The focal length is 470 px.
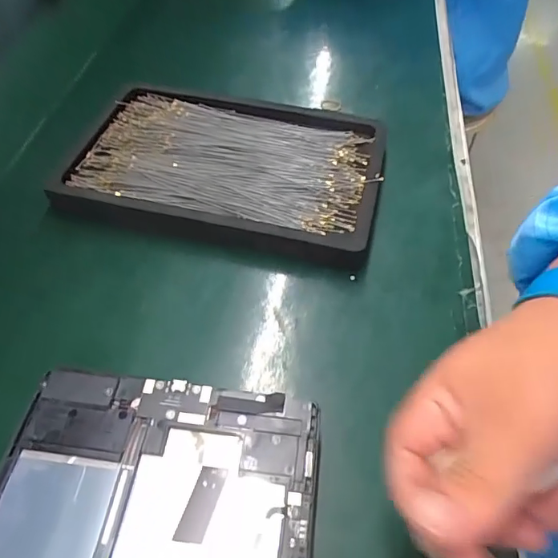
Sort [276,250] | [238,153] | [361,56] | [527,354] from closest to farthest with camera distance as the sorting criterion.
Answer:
[527,354] < [276,250] < [238,153] < [361,56]

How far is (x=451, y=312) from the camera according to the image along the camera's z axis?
0.31 metres

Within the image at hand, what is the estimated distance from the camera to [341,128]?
1.333 feet

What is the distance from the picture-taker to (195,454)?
23.2 cm

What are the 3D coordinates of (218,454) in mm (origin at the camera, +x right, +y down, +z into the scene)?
(-30, 87, 231)

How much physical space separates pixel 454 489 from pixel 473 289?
0.20m

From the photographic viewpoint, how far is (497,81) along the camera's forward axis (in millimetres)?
871

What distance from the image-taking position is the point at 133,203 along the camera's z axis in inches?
13.65

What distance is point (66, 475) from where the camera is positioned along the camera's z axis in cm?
22.7

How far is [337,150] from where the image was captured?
387 mm

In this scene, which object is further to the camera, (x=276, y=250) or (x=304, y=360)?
(x=276, y=250)

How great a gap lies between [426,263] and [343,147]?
125mm

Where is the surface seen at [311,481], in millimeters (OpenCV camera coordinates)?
(15, 97, 224)

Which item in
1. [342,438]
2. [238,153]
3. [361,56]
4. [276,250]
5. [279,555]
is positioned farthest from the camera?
[361,56]

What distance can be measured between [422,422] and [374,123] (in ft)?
0.98

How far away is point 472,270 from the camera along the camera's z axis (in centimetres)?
33.3

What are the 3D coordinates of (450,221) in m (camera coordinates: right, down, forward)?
(0.132, -0.044, 0.362)

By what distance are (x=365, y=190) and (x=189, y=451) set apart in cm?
22.6

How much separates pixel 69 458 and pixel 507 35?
35.36 inches

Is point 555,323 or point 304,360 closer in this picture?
point 555,323

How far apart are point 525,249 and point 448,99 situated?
11.10 inches

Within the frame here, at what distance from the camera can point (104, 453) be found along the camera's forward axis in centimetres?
23.1

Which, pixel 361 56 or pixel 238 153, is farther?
pixel 361 56
